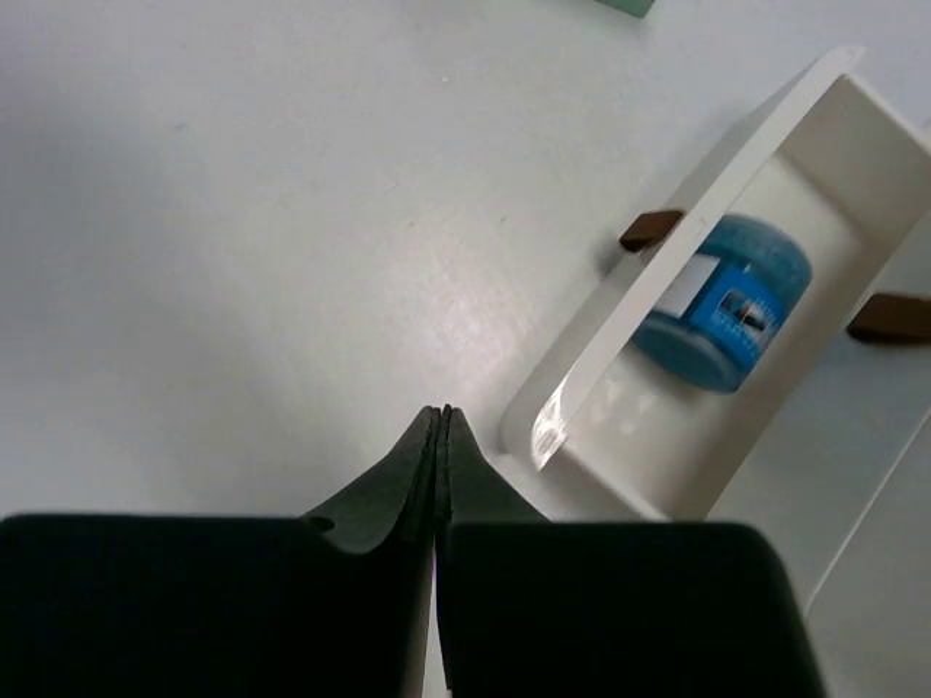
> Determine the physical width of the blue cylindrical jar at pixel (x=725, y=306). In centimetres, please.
approx. 5.4 cm
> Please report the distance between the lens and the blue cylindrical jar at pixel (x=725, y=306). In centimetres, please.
approx. 27.2 cm
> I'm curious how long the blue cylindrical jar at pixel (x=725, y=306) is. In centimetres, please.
approx. 9.0 cm
